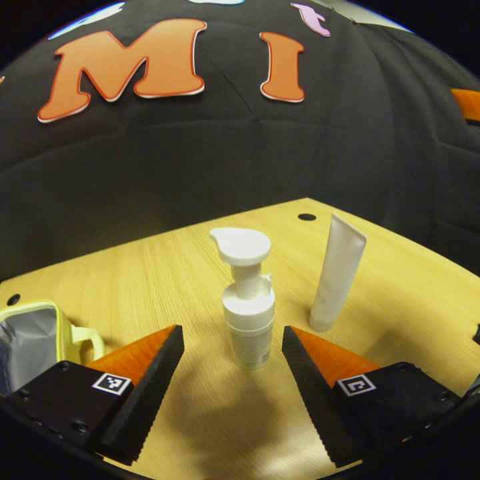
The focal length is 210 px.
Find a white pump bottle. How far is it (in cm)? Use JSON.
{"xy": [242, 242], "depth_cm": 14.4}
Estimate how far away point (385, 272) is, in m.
0.353
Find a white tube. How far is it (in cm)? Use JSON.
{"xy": [345, 244], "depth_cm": 19.2}
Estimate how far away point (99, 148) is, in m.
0.365
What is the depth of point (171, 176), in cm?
50.0
